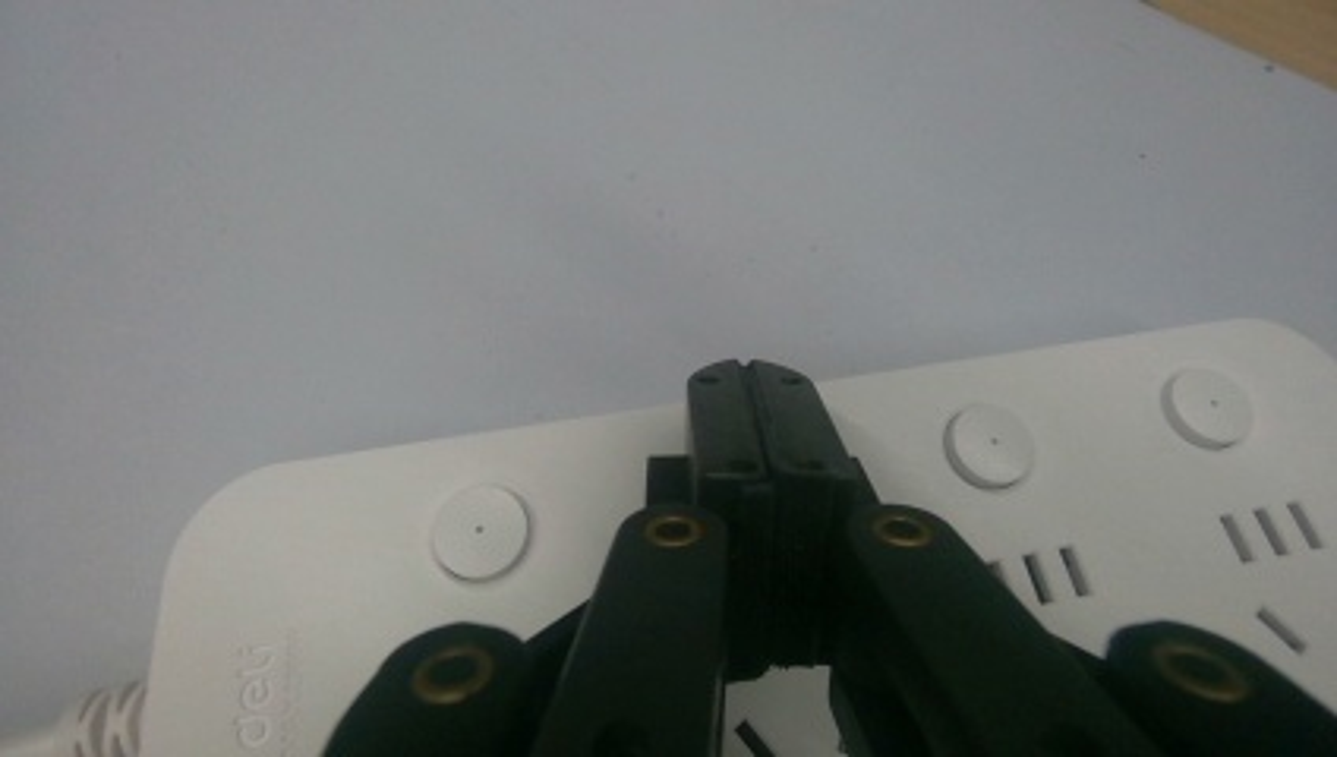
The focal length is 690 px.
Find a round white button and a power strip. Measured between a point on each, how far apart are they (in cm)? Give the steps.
Round white button: at (480, 528), depth ≈ 10.5 cm
Power strip: at (1120, 462), depth ≈ 11.6 cm
Difference across the image ≈ 10.6 cm
Depth difference = 11.6 − 10.5 = 1.1 cm
Straight-line distance = √(difference across the image² + depth difference²) = √(10.6² + 1.1²) = 10.7 cm
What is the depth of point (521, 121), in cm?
18.1
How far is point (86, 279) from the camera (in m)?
0.154
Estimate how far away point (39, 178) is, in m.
0.165
